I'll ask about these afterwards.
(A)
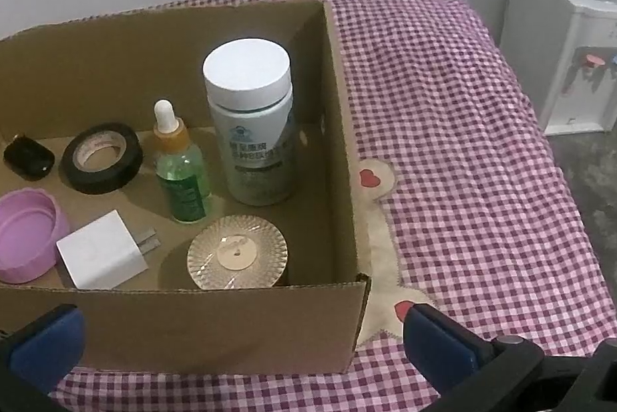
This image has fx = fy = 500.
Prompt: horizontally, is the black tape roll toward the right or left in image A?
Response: left

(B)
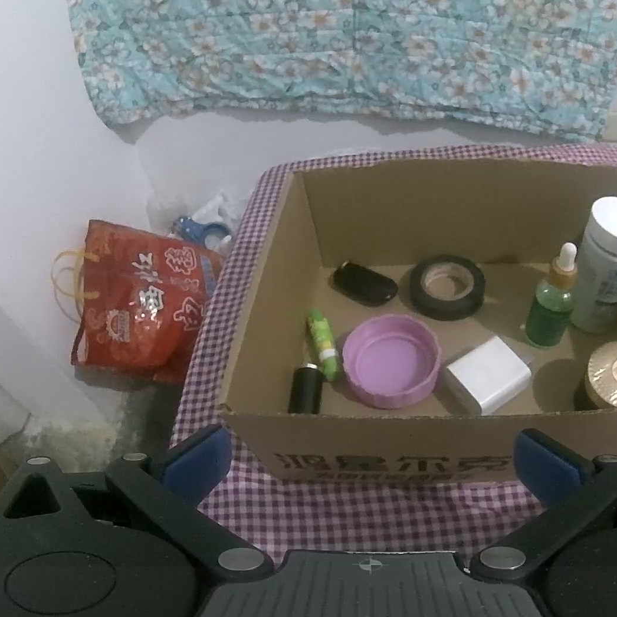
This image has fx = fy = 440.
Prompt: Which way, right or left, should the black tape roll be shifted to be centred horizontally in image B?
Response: left

